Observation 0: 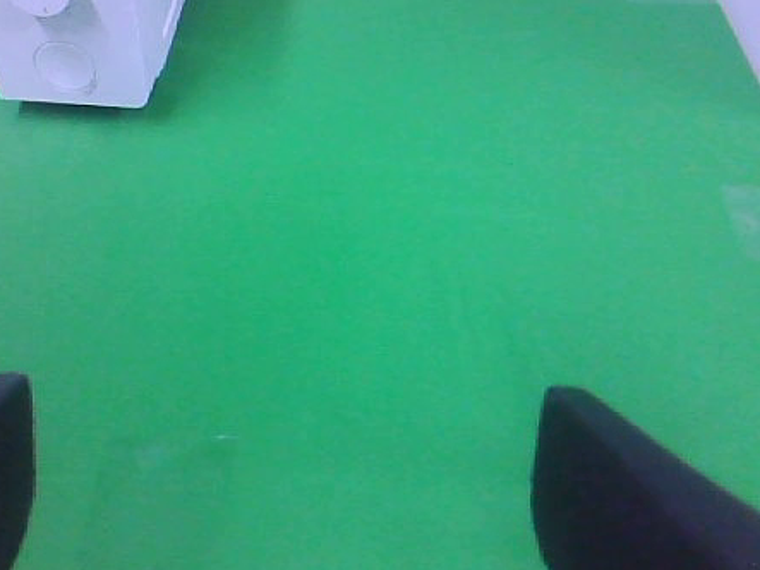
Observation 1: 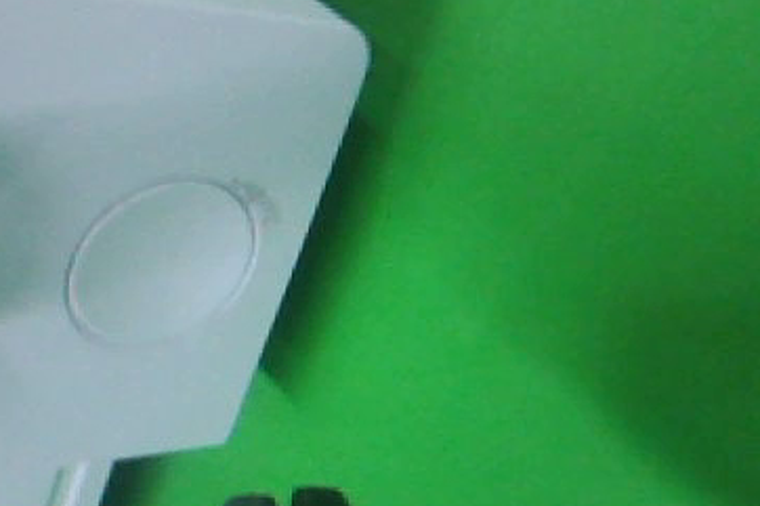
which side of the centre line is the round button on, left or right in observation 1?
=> left
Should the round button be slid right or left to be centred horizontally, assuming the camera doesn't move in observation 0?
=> right
